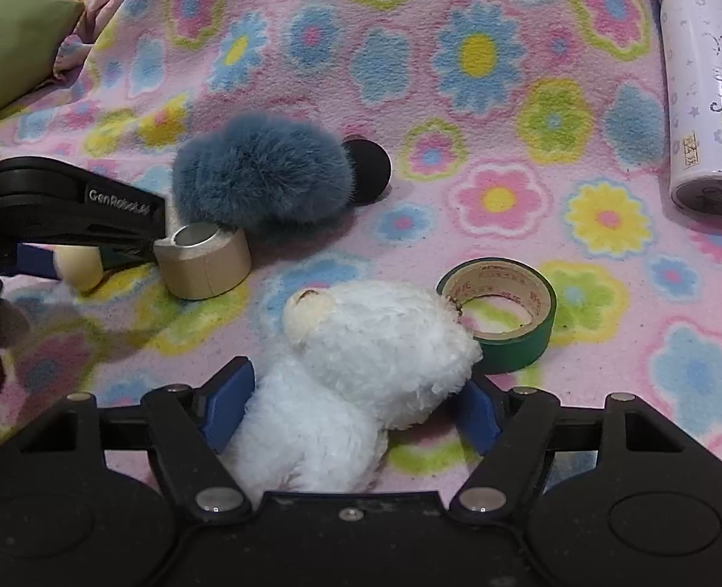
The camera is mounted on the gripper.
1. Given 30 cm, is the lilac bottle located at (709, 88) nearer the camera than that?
yes
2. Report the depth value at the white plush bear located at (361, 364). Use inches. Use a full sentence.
The white plush bear located at (361, 364) is at a depth of 4.6 in.
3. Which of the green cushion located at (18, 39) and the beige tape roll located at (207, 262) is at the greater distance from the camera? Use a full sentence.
Comparing the green cushion located at (18, 39) with the beige tape roll located at (207, 262), the object at greater depth is the green cushion.
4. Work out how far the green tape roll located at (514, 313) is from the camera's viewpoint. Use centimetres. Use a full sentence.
From where the picture was taken, the green tape roll located at (514, 313) is about 18.1 cm away.
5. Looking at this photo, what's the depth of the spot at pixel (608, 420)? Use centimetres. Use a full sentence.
Measured from the camera, the spot at pixel (608, 420) is 7.8 cm away.
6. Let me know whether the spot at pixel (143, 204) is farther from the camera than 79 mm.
yes
